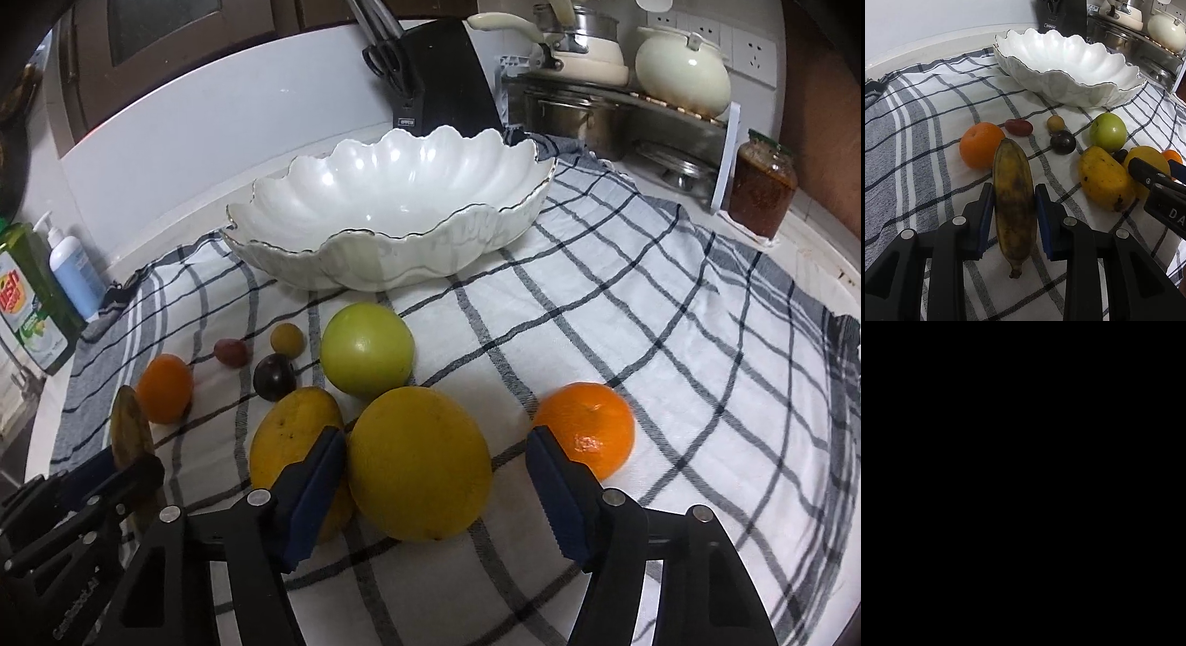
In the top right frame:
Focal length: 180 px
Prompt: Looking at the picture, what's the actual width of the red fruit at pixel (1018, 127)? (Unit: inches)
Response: 0.8

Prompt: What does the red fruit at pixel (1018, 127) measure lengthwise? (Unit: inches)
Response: 1.3

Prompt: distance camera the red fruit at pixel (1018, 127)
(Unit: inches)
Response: 8.1

